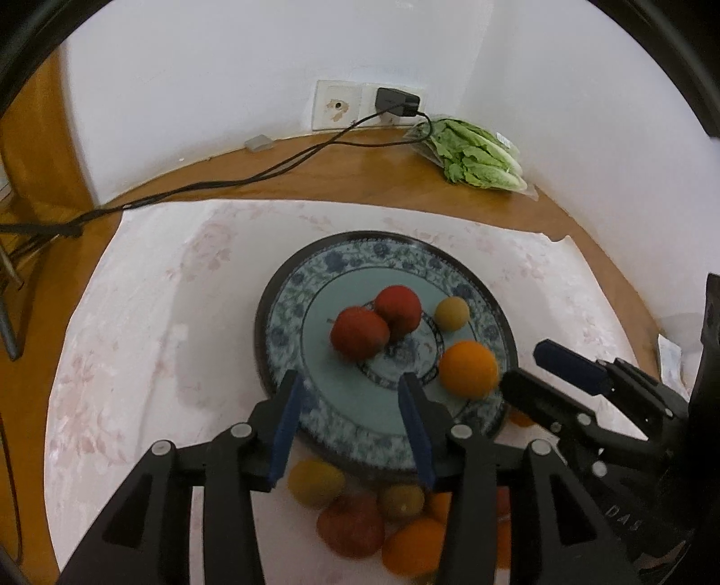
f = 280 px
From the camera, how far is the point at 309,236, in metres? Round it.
0.23 m.

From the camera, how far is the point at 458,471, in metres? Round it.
0.06 m.

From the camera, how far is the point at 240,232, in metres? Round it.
0.21 m.

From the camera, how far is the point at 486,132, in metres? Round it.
0.36 m.

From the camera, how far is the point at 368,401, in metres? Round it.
0.15 m.

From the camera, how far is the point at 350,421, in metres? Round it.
0.14 m.

